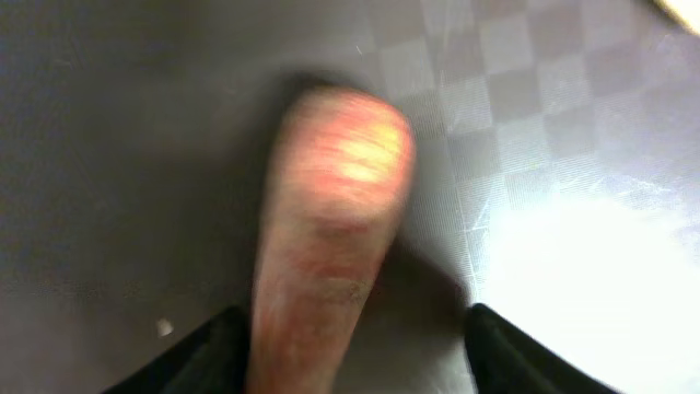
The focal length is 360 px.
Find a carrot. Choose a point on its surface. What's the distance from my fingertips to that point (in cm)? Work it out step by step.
Where the fingertips would meet: pixel (349, 323), depth ≈ 9.5 cm
Carrot: pixel (339, 178), depth ≈ 8.0 cm
Ahead = object depth - fingertip depth = 8.0 - 9.5 = -1.5 cm
Right of the fingertips ≈ -0.2 cm
Down from the fingertips ≈ -3.8 cm
Straight-line distance = √(ahead² + right² + down²) = √((-1.5)² + (-0.2)² + (-3.8)²) = 4.1 cm
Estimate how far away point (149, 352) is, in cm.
10.4
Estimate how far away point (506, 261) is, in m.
0.097
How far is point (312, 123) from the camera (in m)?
0.082
